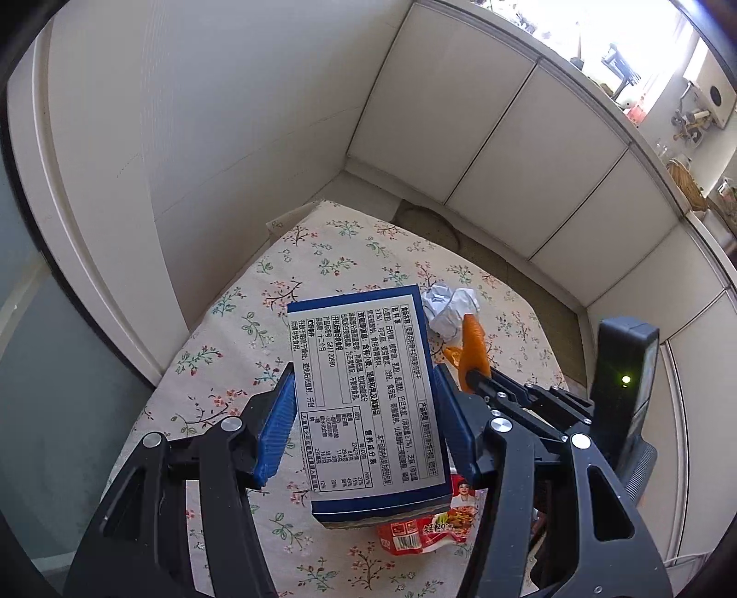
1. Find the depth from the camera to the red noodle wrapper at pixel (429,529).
201mm
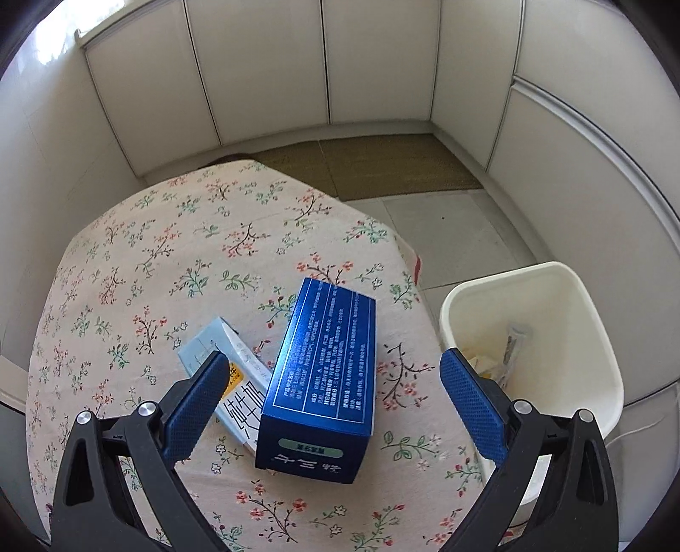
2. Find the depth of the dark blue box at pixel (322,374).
134mm
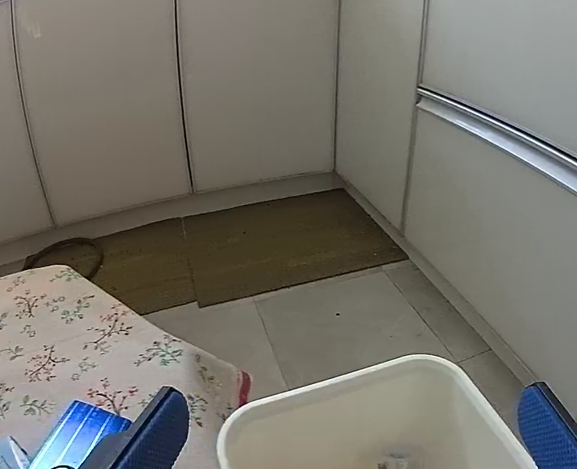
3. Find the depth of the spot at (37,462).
203mm
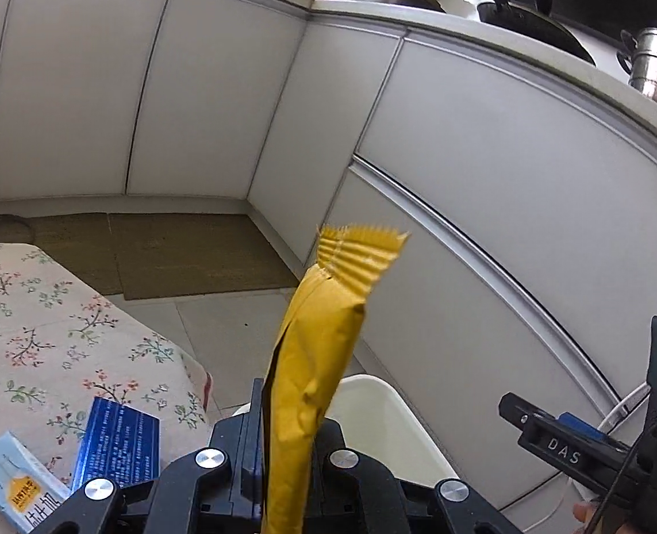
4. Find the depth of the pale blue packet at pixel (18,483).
134mm
